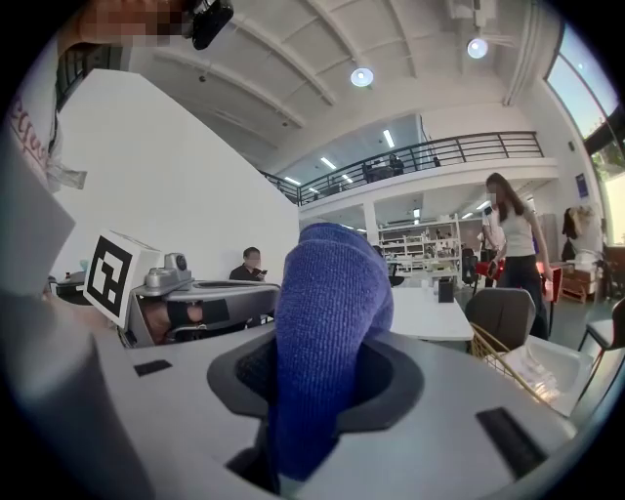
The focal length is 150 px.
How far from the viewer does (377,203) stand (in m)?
4.066

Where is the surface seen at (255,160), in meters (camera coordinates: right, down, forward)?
(-2.949, -4.383, 6.287)

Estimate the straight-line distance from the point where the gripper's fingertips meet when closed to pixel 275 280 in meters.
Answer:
2.301

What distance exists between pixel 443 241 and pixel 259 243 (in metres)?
3.799

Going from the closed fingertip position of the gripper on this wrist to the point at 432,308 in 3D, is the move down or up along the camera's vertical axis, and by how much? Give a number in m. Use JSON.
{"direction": "down", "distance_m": 0.253}

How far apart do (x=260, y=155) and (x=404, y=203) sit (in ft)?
22.033

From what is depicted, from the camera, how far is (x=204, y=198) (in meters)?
1.453

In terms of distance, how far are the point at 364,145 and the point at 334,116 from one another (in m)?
1.978

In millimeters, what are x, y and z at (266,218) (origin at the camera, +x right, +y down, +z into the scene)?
(-785, -504, 2247)

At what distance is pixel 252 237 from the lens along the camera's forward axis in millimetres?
2013

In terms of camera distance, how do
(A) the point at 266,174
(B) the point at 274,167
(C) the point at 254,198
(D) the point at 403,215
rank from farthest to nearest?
1. (B) the point at 274,167
2. (D) the point at 403,215
3. (A) the point at 266,174
4. (C) the point at 254,198

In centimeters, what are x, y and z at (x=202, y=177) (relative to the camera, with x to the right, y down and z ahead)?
(-136.7, -88.2, 142.1)

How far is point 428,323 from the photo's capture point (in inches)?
19.35

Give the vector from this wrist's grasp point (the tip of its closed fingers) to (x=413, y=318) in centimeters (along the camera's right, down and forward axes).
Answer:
(45.6, 26.3, 46.0)

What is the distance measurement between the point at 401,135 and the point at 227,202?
663.8cm

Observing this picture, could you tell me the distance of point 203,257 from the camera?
1411 mm

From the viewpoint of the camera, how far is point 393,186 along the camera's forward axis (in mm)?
3267

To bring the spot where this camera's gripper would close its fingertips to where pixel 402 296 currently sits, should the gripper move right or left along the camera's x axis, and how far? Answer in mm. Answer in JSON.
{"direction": "right", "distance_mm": 595}

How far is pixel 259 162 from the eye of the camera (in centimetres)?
647.2

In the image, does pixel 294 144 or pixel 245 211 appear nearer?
pixel 245 211

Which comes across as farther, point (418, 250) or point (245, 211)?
point (418, 250)

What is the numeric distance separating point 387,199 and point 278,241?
117.30 inches

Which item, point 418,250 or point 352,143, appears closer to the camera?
point 352,143

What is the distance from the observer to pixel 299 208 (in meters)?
5.077

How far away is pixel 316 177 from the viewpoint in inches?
301.72

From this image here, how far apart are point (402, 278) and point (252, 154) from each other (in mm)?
7880

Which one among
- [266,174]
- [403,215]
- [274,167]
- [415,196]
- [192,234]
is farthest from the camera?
[274,167]
